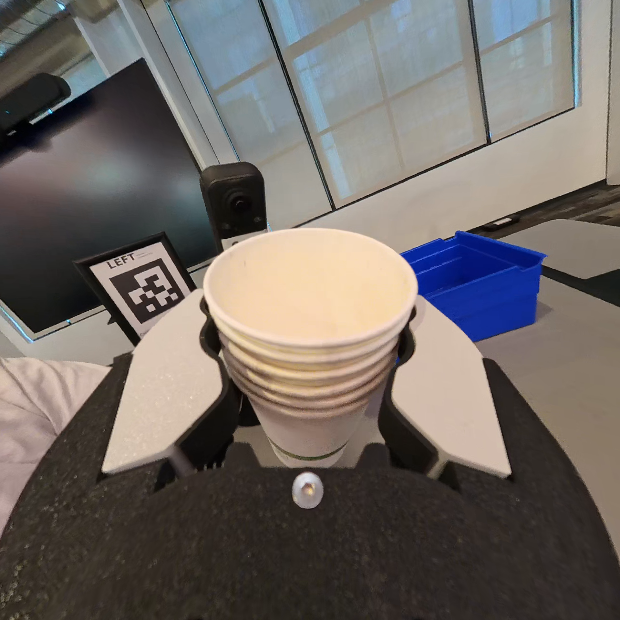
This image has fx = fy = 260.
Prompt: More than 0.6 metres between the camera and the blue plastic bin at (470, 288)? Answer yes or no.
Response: No

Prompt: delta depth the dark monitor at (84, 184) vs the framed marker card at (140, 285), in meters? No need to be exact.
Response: 0.72

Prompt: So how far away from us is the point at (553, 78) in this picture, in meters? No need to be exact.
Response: 2.23

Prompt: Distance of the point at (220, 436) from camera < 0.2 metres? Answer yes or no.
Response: Yes

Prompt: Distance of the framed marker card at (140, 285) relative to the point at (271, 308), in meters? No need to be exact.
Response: 0.80

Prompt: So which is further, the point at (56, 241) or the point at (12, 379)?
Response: point at (56, 241)

